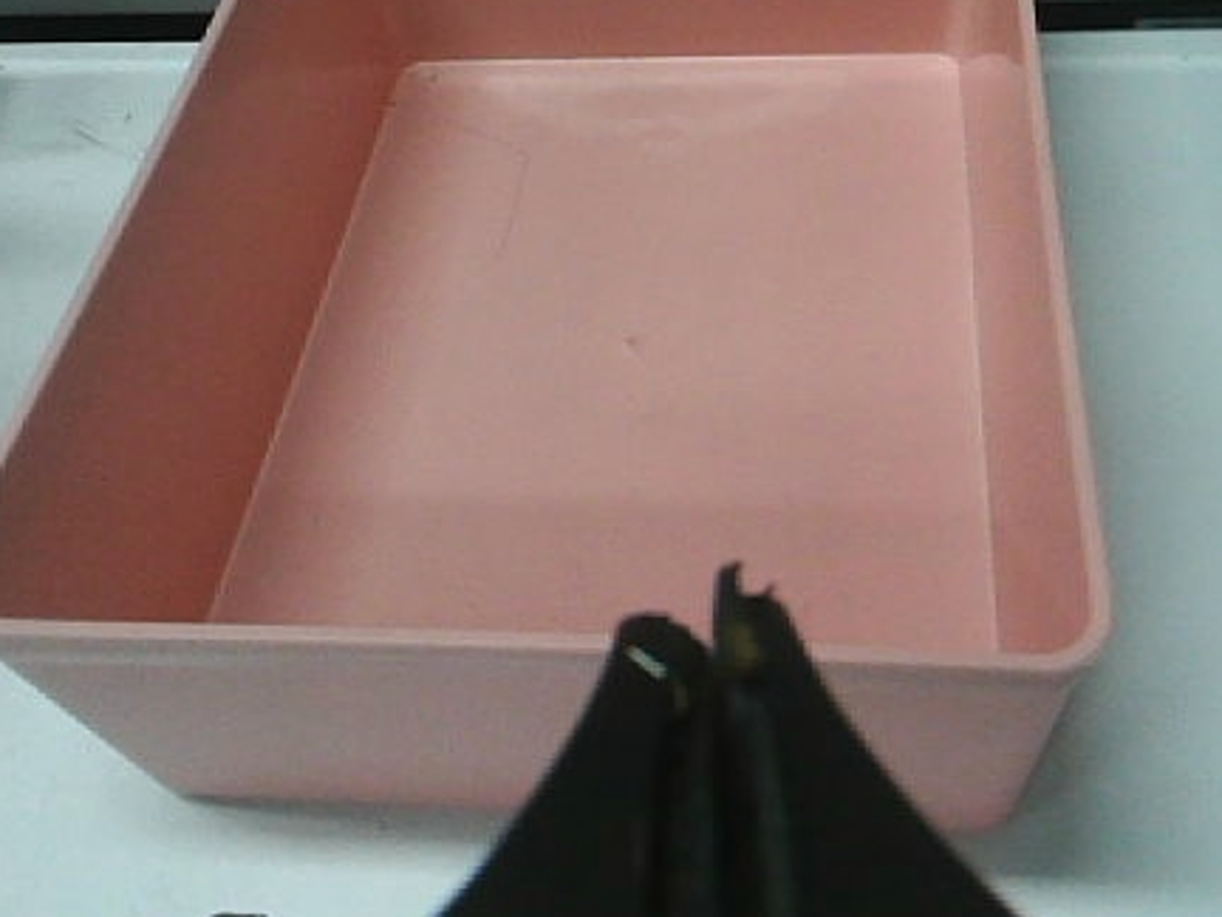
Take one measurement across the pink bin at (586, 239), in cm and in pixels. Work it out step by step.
Real size ≈ 23.5 cm
Edge pixels: (74, 311), (1067, 311)
Apparent size = 1067 − 74 = 993 px
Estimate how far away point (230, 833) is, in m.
0.354
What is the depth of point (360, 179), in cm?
50.6
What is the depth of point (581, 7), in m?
0.526
